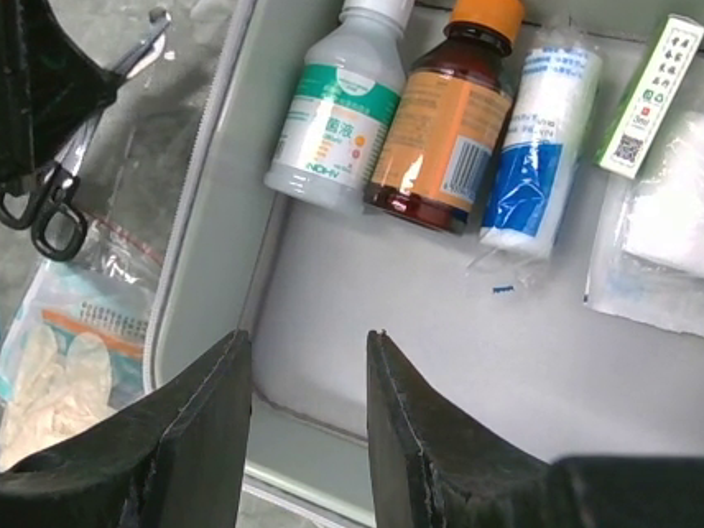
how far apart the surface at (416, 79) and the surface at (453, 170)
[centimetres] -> It's about 4.1 centimetres.
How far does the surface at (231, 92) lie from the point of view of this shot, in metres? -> Its depth is about 0.244 metres.
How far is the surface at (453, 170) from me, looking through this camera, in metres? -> Around 0.256 metres.
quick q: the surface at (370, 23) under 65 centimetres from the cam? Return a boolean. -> true
